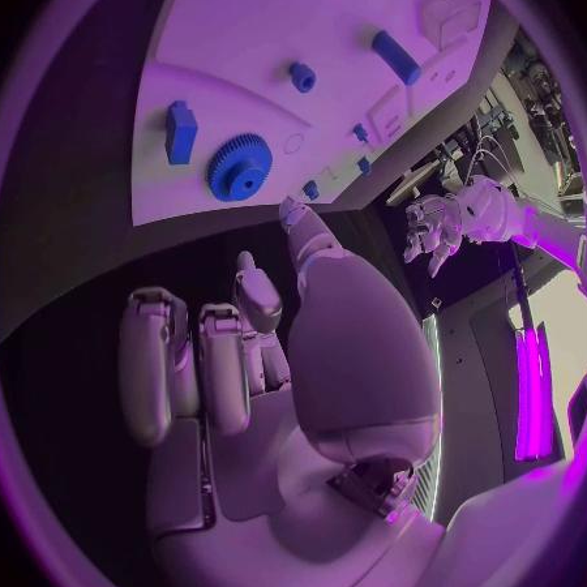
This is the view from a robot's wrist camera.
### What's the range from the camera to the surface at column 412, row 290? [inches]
The depth is 96.9 in.

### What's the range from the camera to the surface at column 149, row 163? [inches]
The depth is 3.2 in.

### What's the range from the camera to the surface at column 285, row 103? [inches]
The depth is 3.7 in.

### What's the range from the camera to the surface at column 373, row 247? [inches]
The depth is 63.9 in.

